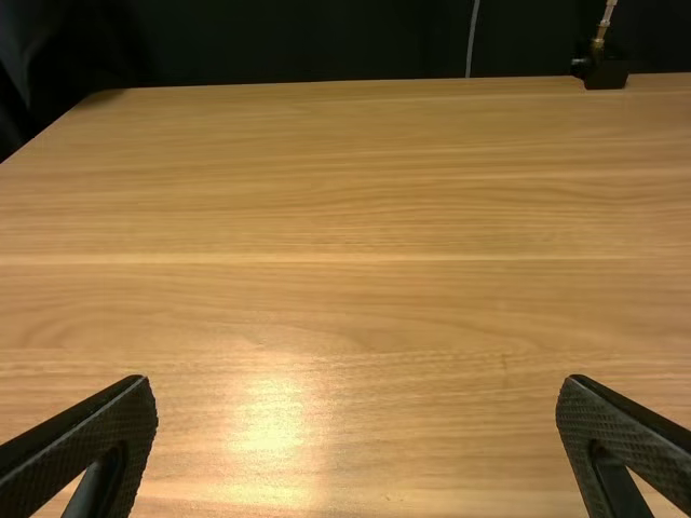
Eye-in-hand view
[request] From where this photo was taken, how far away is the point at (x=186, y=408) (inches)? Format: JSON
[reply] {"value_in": 9}
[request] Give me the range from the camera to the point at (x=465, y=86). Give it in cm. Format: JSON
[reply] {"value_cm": 54}
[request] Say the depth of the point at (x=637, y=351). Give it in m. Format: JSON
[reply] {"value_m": 0.24}
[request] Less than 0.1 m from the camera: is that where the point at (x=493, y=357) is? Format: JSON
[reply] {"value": false}
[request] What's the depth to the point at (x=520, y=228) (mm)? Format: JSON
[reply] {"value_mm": 328}
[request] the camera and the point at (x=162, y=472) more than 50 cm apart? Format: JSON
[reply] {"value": false}
